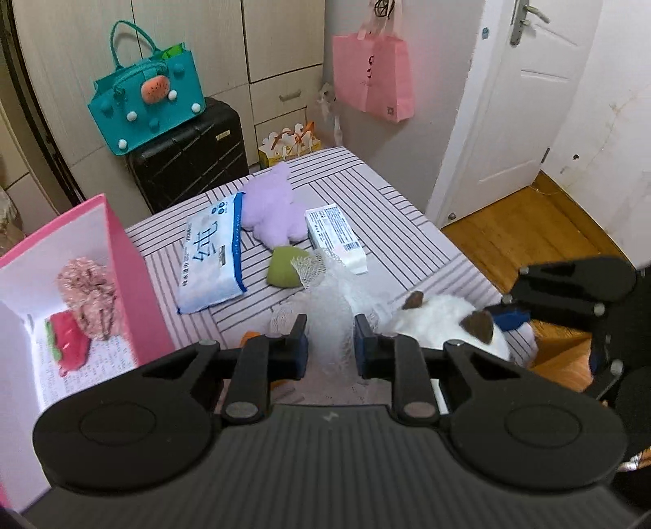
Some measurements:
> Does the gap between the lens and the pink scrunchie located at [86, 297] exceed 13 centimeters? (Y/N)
Y
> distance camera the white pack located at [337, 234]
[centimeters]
That's 31.0 centimeters.
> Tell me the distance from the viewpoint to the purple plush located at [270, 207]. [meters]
Roughly 0.315 meters.
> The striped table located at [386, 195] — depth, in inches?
That's 15.1 inches.
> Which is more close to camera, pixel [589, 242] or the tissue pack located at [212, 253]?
It looks like the tissue pack located at [212, 253] is nearer.
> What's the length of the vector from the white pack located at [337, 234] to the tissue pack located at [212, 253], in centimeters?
approx 12.6 centimeters
